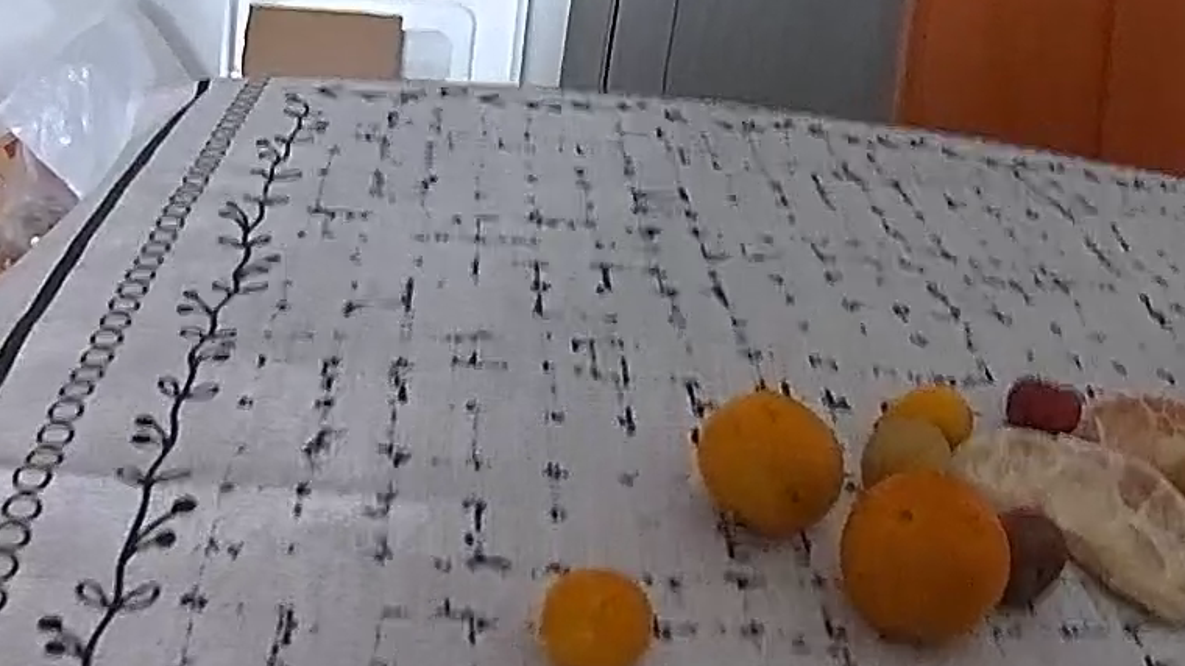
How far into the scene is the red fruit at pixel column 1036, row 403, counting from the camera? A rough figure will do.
Approximately 15 inches.
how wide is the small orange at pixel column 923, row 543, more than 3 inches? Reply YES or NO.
NO.
